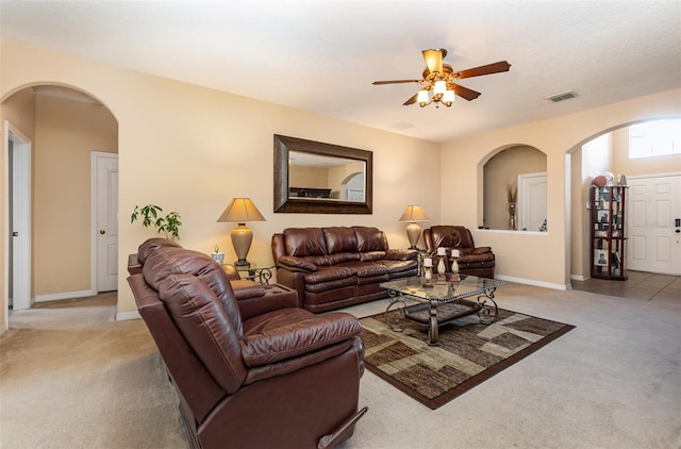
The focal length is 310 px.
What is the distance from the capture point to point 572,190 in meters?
5.99

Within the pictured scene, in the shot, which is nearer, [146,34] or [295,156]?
[146,34]

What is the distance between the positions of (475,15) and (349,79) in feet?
4.93

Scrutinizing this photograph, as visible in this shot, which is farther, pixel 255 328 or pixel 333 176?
pixel 333 176

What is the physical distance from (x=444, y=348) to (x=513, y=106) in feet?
12.1

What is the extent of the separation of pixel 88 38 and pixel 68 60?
0.55m

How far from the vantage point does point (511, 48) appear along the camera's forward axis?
296 cm

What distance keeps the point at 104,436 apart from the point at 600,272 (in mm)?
7679

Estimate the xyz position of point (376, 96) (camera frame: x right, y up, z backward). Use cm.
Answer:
(47, 169, -414)

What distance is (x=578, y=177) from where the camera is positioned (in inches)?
233

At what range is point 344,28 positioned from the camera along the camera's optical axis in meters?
2.63

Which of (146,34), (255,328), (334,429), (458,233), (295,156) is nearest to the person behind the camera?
(334,429)

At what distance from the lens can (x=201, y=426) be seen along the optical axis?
4.00ft

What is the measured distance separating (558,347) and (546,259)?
297cm

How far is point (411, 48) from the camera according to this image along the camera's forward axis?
9.62 feet

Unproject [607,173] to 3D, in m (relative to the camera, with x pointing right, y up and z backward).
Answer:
(5.19, 0.98, -6.11)

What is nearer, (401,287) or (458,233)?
(401,287)

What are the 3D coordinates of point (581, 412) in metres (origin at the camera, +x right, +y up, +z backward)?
(1.42, -1.11, -1.85)

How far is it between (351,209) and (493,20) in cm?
328

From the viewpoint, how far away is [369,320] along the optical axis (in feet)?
11.4

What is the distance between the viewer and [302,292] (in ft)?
12.3

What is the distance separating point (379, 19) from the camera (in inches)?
99.0

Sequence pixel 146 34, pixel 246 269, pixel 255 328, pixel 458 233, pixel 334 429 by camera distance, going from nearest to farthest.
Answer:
pixel 334 429 → pixel 255 328 → pixel 146 34 → pixel 246 269 → pixel 458 233
